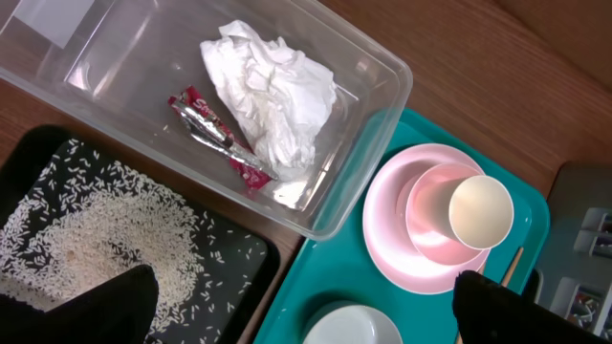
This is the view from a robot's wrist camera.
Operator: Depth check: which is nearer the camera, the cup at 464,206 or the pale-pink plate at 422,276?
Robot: The cup is closer to the camera.
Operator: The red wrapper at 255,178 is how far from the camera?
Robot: Looks like 344 mm.
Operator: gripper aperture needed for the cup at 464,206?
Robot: About 70 mm, judging by the image.
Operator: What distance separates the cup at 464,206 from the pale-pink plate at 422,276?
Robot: 119 mm
